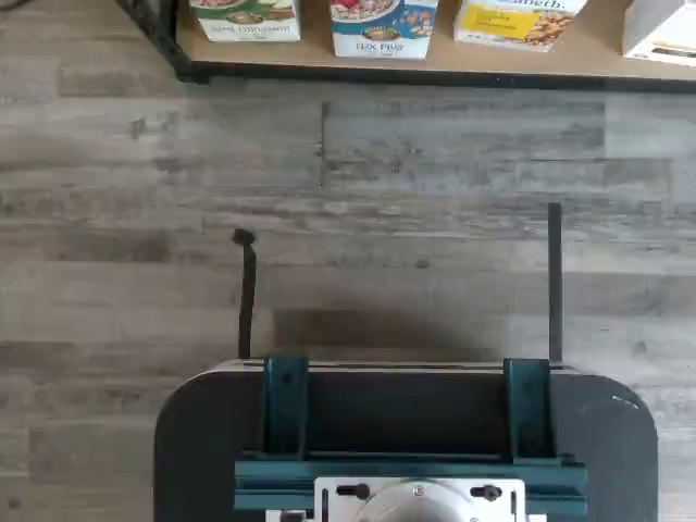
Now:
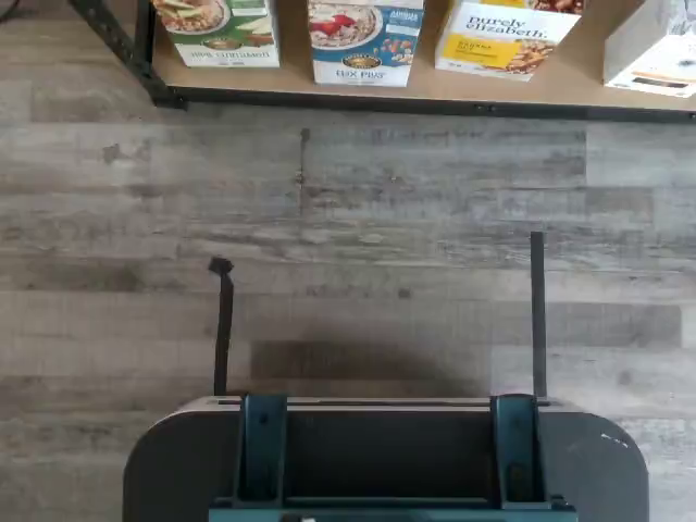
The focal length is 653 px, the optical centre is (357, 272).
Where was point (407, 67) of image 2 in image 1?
[426, 39]
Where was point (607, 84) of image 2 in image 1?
[626, 55]
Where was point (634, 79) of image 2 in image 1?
[653, 50]
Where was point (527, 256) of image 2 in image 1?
[545, 227]
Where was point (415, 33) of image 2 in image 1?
[434, 4]
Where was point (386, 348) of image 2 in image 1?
[405, 317]
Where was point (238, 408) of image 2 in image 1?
[262, 369]
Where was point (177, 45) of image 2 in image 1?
[201, 20]
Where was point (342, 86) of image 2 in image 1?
[361, 59]
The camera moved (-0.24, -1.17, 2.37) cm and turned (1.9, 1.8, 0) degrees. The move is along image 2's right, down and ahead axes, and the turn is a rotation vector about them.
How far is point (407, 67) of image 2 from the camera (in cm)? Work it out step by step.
Same point in image 1: (426, 39)
Lens distortion: small
Corrected for the turn = (426, 39) rotated by (-1.9, -1.8, 0) degrees = (405, 64)
Disparity in y = 64 - 67 = -3 px, too small to triangulate
Estimated depth ≈ 83.2 cm
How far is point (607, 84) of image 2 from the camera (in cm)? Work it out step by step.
Same point in image 1: (626, 55)
Lens distortion: small
Corrected for the turn = (626, 55) rotated by (-1.9, -1.8, 0) degrees = (600, 81)
Disparity in x = 600 - 607 = -7 px, too small to triangulate
Estimated depth ≈ 90.0 cm
